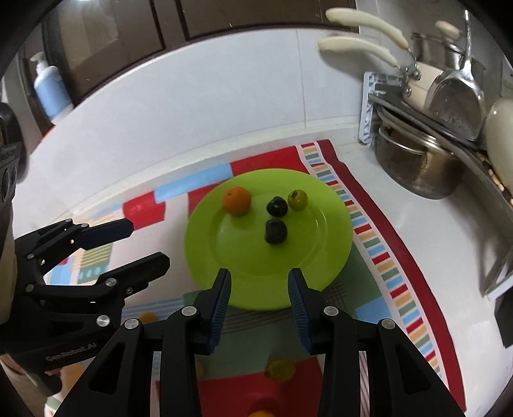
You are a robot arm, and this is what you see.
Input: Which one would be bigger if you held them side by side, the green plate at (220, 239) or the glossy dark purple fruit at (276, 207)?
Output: green plate
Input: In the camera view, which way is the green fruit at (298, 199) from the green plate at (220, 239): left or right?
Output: right
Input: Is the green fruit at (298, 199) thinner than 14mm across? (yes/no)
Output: No
